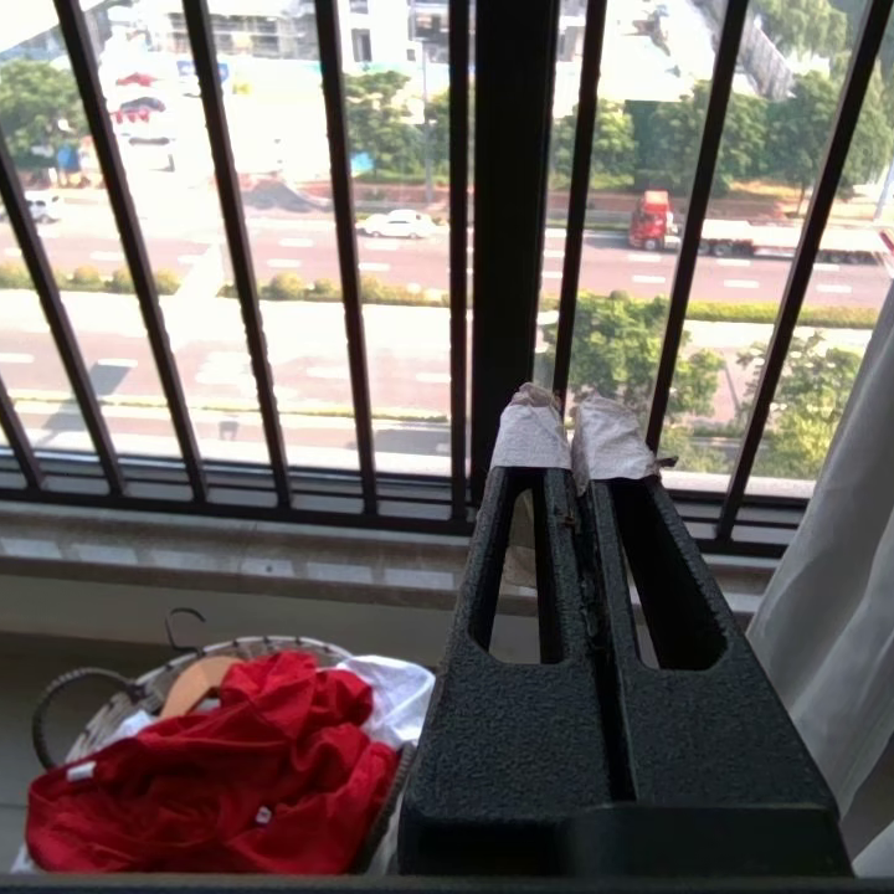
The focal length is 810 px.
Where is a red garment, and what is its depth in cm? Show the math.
Position in the image: (277, 753)
Endpoints: (85, 760), (394, 764)
Size in pixels = sqrt((394 - 85)^2 + (764 - 760)^2) = 309 px
Real size ≈ 27.0 cm
Depth = focal length * real size / size in pixels = 810 * 27.0 / 309 = 70.8 cm
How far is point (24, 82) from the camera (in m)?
0.89
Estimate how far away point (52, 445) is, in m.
1.28
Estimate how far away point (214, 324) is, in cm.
109.3
